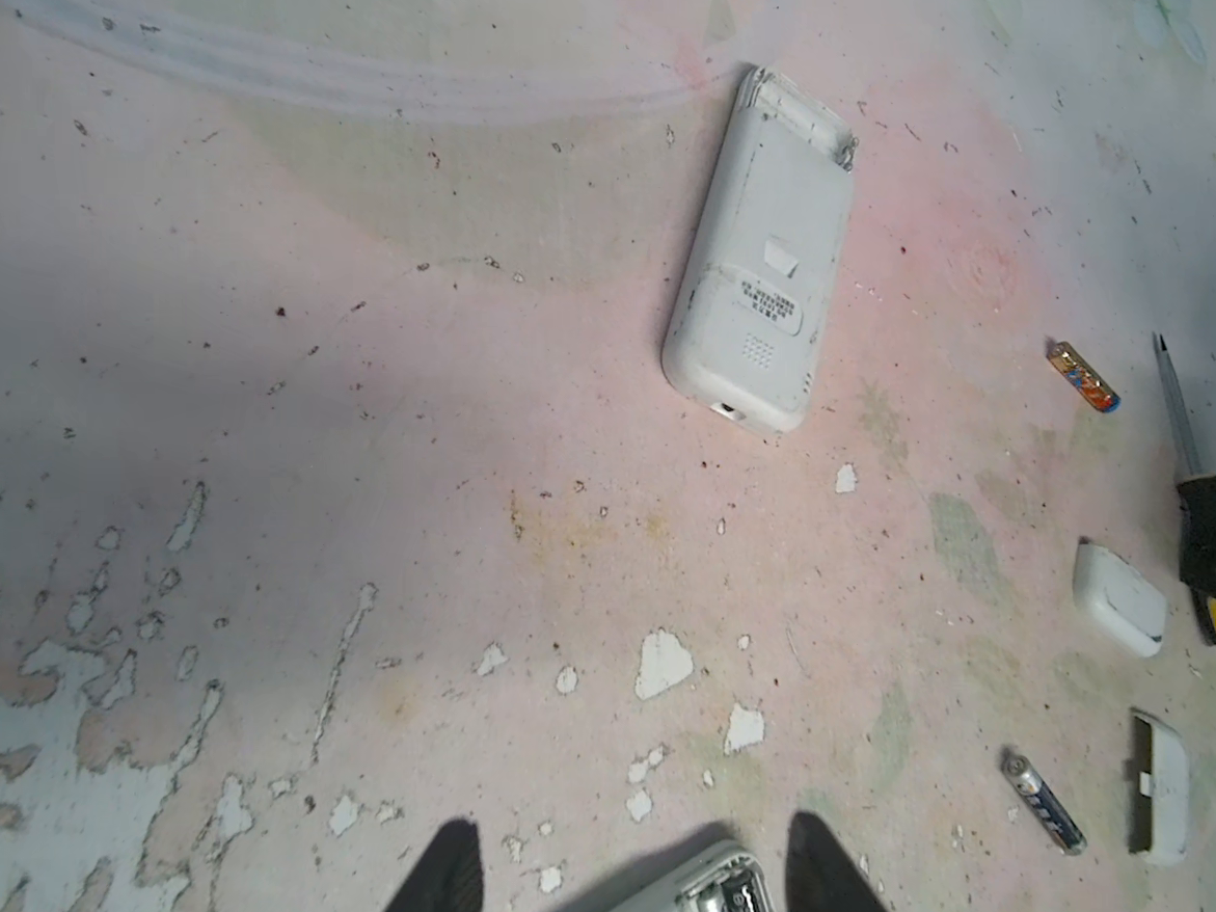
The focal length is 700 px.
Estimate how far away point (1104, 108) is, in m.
0.413
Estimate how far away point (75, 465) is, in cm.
16.3
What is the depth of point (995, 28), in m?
0.376
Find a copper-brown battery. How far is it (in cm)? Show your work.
Pixel: (1063, 356)
Endpoints: (1050, 343), (1113, 409)
Size in pixels = √((1113 - 1050)² + (409 - 343)²) = 91 px
True size ≈ 4.7 cm
Depth = focal length · true size / size in pixels = 700 · 4.7 / 91 = 36.2 cm
